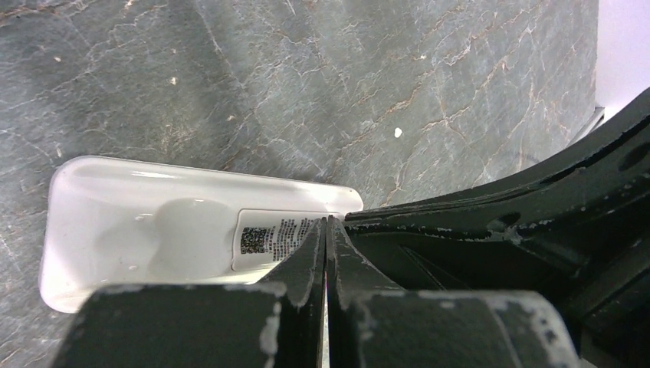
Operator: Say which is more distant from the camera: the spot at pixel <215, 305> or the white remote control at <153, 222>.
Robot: The white remote control at <153, 222>.
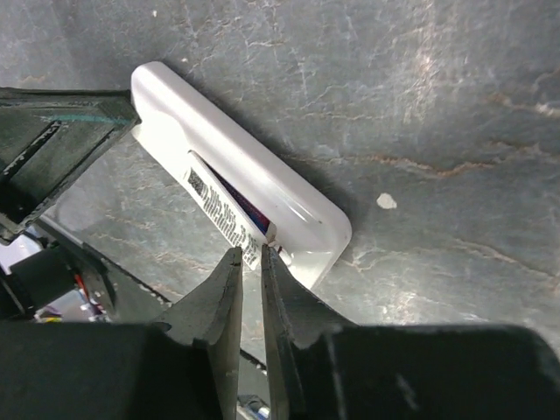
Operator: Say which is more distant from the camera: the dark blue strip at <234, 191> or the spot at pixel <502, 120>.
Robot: The dark blue strip at <234, 191>.
